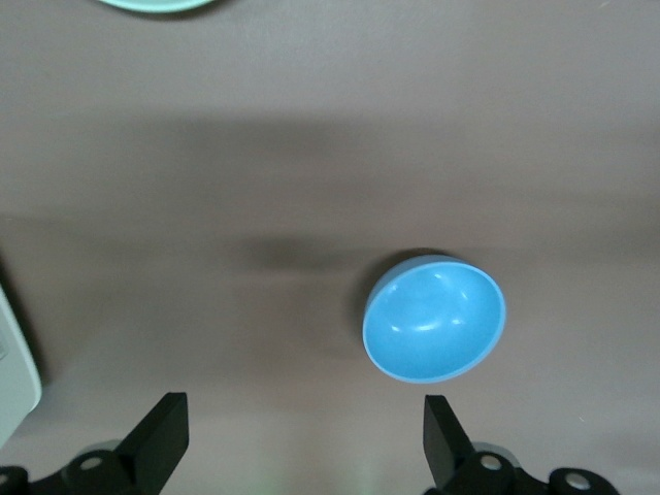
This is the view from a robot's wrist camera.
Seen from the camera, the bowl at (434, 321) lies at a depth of 41.6 cm.
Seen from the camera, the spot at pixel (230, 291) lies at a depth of 39.2 cm.
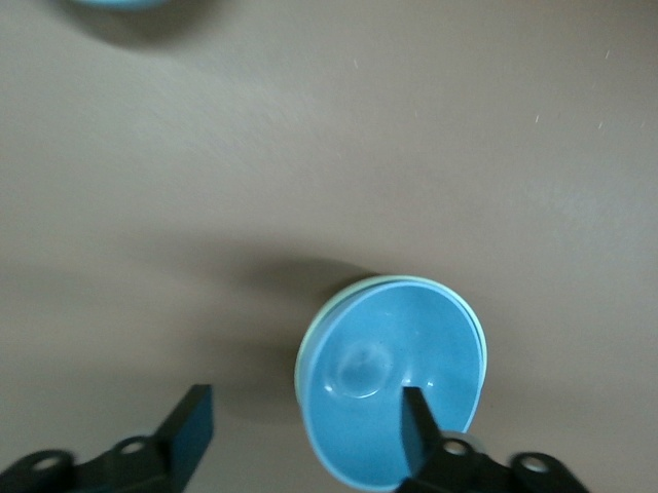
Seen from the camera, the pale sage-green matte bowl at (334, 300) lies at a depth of 25.3 cm.
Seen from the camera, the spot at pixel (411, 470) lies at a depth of 13.0 cm.
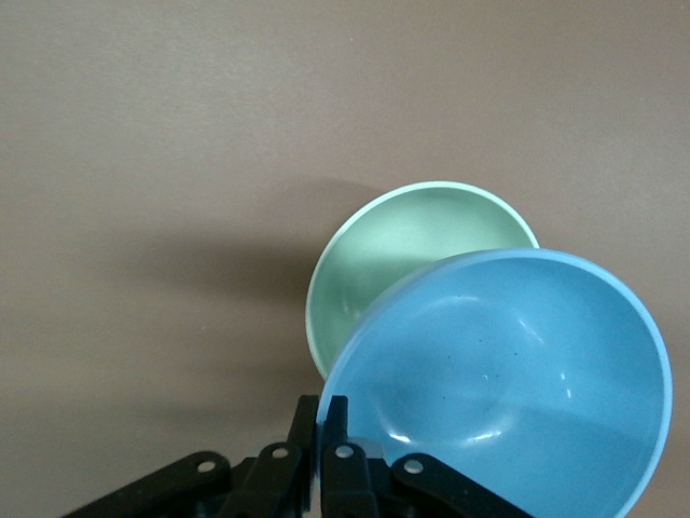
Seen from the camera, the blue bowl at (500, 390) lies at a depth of 18.1 cm.
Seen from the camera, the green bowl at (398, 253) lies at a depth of 24.9 cm.
